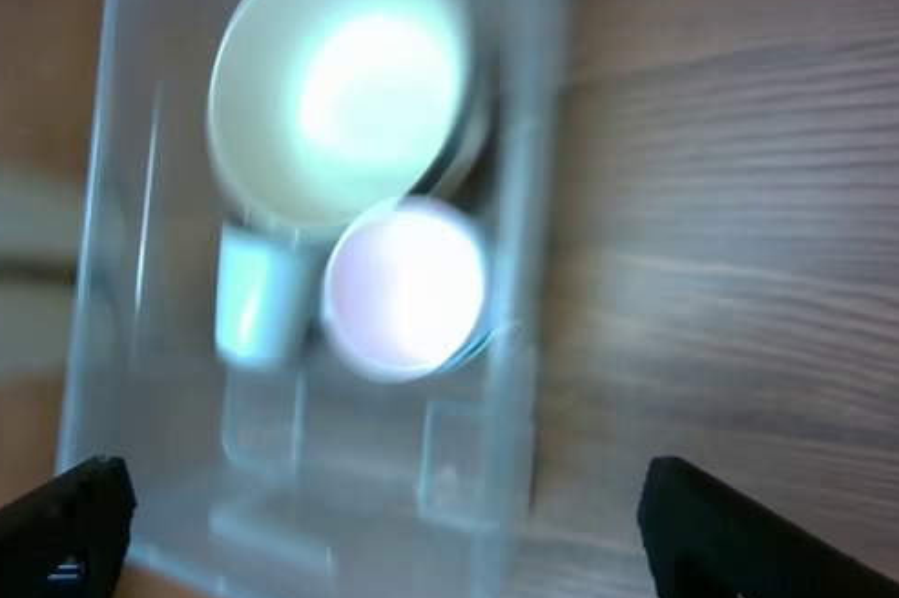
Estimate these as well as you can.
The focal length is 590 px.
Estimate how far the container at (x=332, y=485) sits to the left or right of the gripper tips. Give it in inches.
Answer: 1.3 in to the left
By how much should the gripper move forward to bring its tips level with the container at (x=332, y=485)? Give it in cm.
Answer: 25.3 cm
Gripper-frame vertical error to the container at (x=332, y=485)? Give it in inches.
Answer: 9.6 in down
